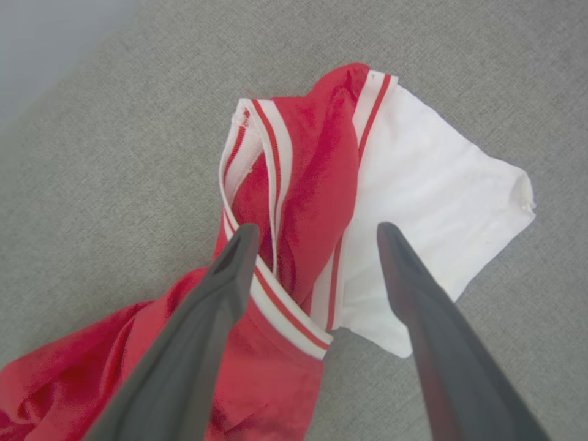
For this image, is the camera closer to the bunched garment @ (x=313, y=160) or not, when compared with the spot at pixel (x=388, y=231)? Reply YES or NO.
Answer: NO
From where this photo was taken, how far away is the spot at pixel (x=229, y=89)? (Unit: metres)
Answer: It's 0.215 metres away.
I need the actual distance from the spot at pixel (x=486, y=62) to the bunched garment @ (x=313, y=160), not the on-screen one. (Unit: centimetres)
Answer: I get 14.5 centimetres.
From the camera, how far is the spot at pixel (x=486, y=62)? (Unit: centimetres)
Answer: It's roughly 18.7 centimetres from the lens.
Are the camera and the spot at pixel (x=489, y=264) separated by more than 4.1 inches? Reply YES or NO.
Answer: YES
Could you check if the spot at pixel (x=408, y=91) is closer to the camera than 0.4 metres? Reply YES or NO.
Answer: YES
